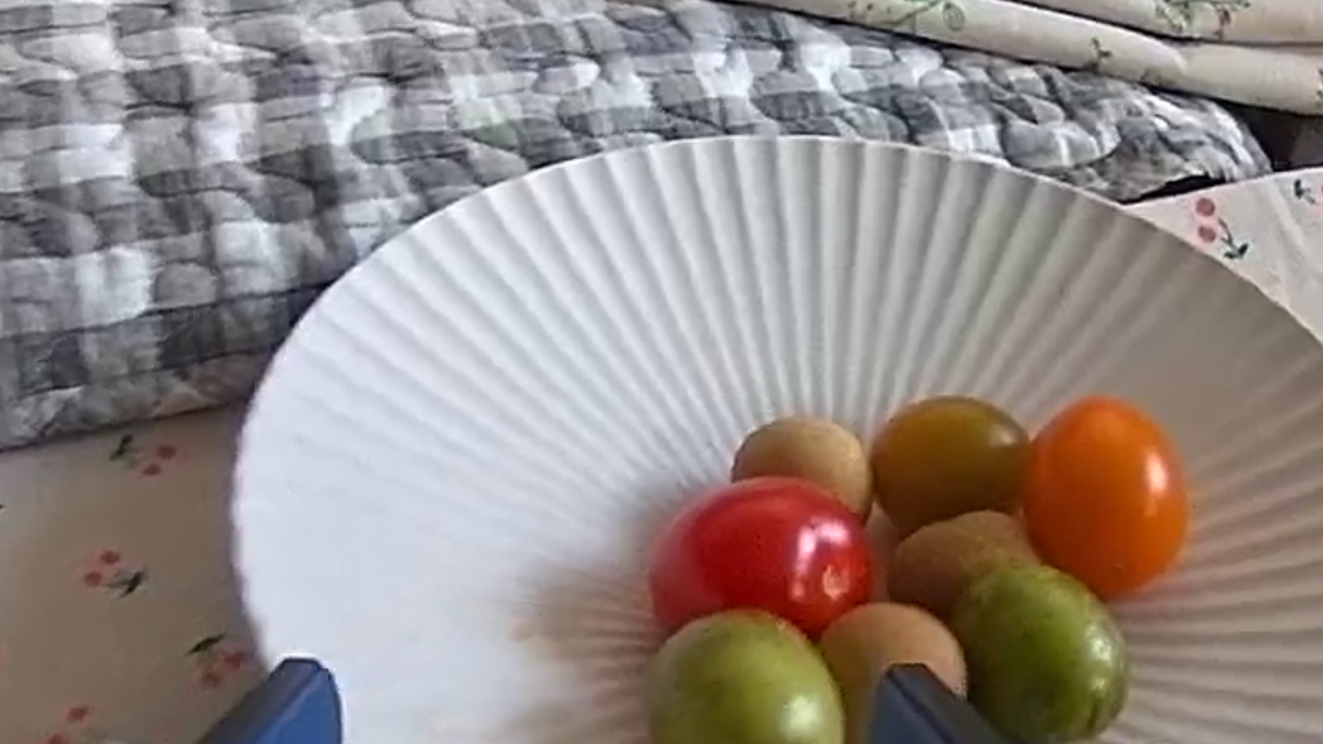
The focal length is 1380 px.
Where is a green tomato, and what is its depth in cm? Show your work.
Location: (740, 704)
Edges: (649, 718), (841, 710)
Span in pixels = √((841 - 649)² + (718 - 710)²) = 192 px
Physical span ≈ 2.8 cm
Distance = focal length · physical span / span in pixels = 1380 · 2.8 / 192 = 20.1 cm
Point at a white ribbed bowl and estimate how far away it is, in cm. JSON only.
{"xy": [475, 436], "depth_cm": 26.0}
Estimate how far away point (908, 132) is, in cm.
34.5
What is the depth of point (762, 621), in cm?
20.3
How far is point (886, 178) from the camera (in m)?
0.31
